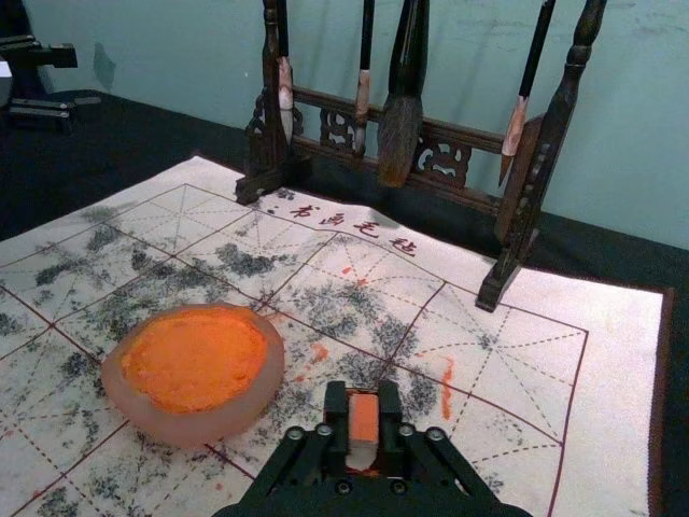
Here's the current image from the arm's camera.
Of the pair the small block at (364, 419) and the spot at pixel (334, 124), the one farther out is the spot at pixel (334, 124).
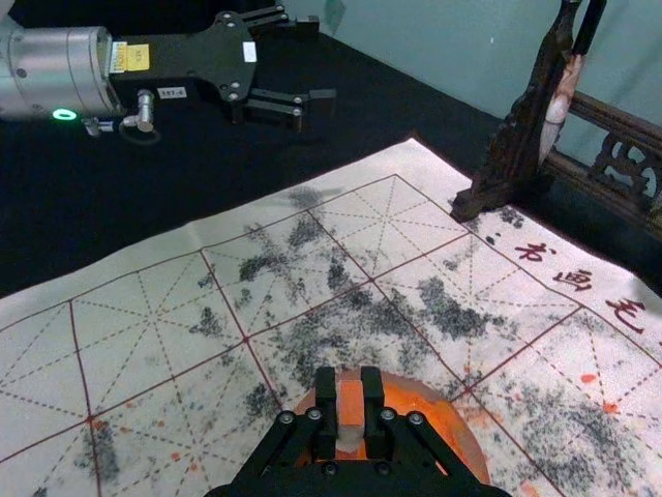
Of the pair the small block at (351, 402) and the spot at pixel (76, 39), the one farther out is the spot at pixel (76, 39).
